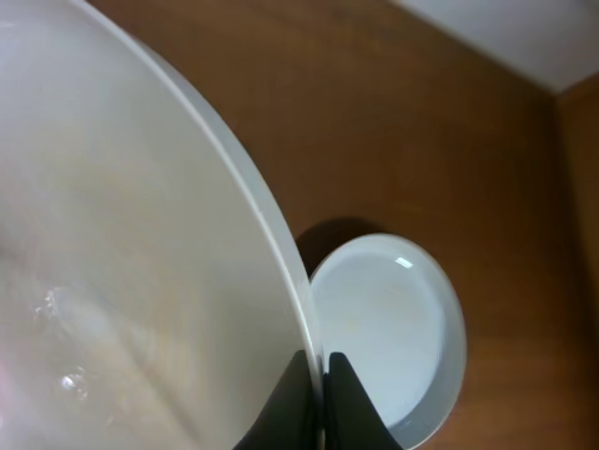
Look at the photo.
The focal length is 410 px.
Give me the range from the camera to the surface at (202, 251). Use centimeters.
~12.2 centimeters
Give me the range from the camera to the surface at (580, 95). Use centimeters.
~63.1 centimeters
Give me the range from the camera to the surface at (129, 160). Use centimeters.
~12.5 centimeters
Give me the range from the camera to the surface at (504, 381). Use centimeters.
~42.9 centimeters
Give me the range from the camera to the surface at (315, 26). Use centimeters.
~42.6 centimeters
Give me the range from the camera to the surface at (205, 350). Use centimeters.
~12.6 centimeters
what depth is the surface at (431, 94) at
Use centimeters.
~49.1 centimeters
